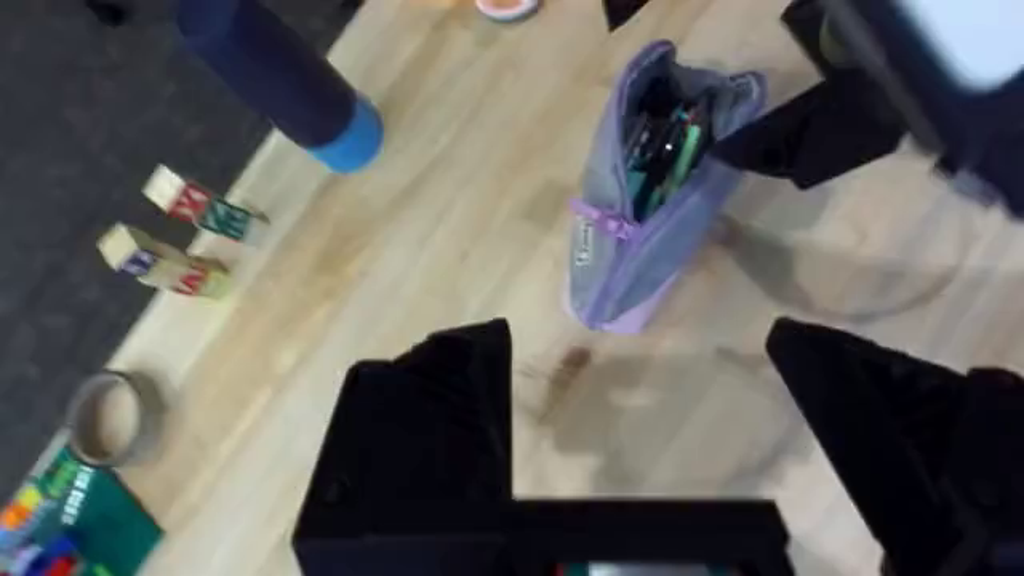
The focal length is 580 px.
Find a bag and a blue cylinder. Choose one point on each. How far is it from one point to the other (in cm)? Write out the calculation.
Bag: pixel (631, 250), depth ≈ 40.4 cm
Blue cylinder: pixel (285, 80), depth ≈ 45.3 cm
Difference across the image ≈ 29.2 cm
Depth difference = 45.3 - 40.4 = 4.9 cm
Total distance = √(difference across the image² + depth difference²) = √(29.2² + 4.9²) = 29.6 cm
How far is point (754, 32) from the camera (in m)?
0.504
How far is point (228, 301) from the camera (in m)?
0.589
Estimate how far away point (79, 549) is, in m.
0.570
